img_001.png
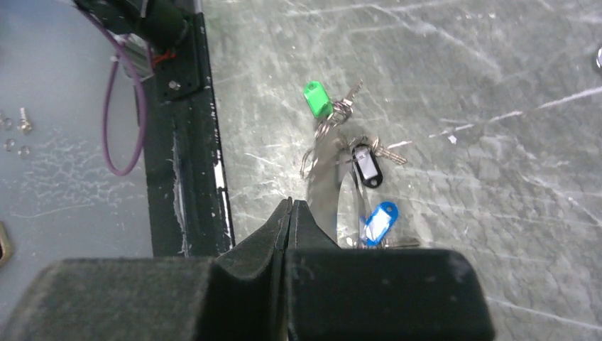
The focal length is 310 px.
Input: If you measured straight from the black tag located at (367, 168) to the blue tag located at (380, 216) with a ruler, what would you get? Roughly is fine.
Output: 51 mm
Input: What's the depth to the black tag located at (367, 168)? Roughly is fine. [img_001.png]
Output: 318 mm
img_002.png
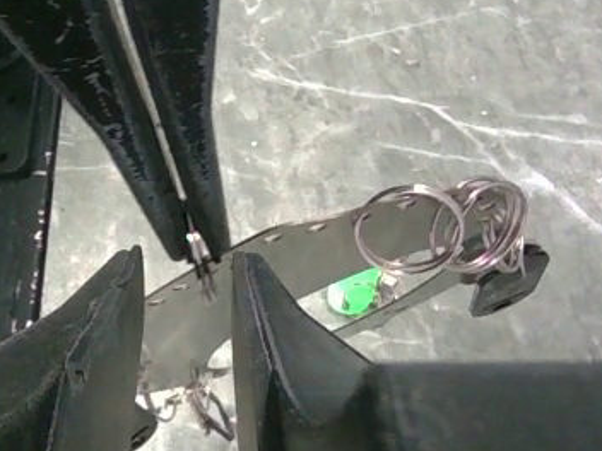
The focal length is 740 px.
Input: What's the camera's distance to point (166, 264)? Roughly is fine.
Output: 391 mm
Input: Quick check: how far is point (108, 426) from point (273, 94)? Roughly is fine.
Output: 339 mm
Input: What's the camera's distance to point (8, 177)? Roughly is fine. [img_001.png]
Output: 523 mm
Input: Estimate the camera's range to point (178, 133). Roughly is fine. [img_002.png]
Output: 125 mm
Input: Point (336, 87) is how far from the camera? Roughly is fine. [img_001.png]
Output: 344 mm
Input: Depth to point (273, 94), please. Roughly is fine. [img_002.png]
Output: 429 mm
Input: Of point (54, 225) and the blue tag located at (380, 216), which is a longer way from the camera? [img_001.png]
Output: point (54, 225)
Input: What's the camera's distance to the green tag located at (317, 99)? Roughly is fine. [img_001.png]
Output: 345 mm
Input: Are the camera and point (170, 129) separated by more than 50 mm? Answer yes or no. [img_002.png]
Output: yes
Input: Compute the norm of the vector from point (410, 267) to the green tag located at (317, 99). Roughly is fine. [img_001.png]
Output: 325 mm
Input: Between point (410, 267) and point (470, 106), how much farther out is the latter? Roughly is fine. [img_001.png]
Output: 262 mm
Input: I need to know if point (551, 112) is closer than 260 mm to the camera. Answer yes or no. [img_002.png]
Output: no
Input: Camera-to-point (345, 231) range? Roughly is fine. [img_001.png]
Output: 318 mm
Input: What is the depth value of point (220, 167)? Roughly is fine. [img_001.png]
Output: 382 mm
